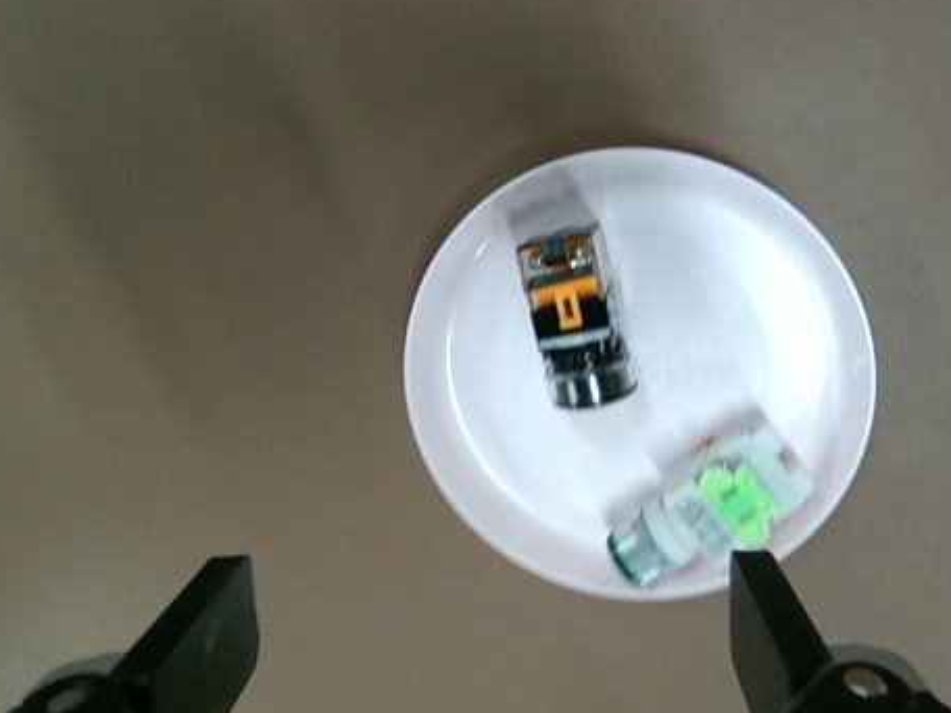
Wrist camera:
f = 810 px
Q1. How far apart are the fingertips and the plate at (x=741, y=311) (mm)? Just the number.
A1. 179

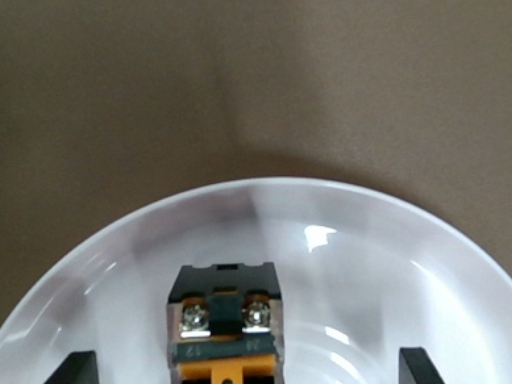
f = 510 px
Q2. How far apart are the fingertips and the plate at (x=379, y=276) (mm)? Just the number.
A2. 50

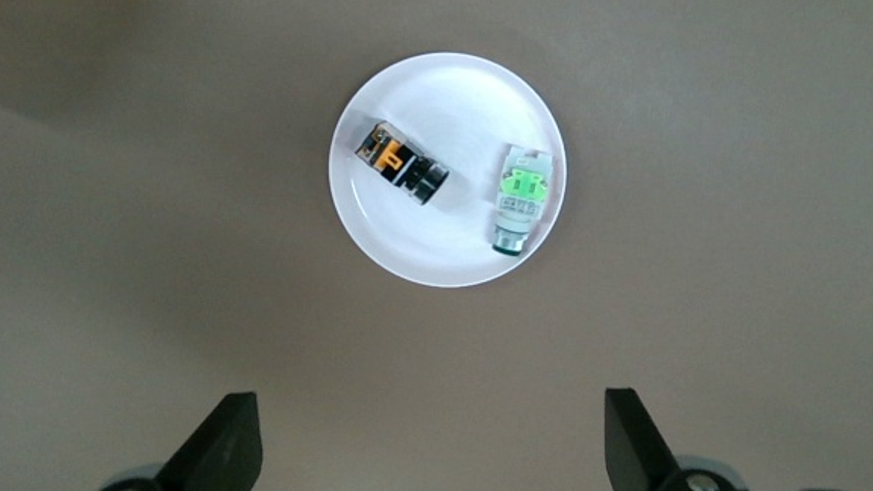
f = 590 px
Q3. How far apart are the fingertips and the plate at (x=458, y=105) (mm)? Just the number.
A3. 315

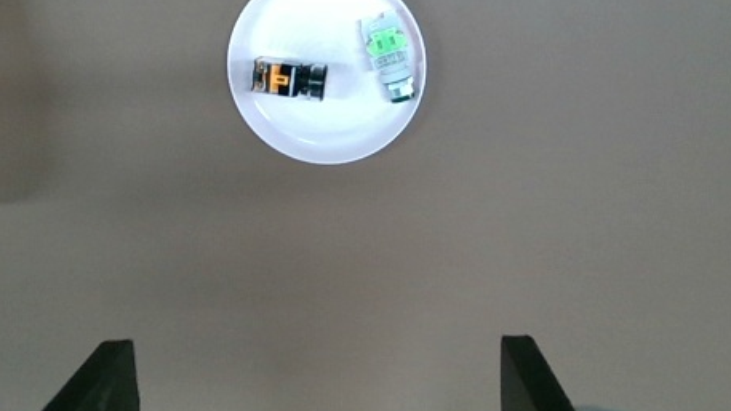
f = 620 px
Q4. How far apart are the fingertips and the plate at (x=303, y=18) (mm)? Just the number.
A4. 442

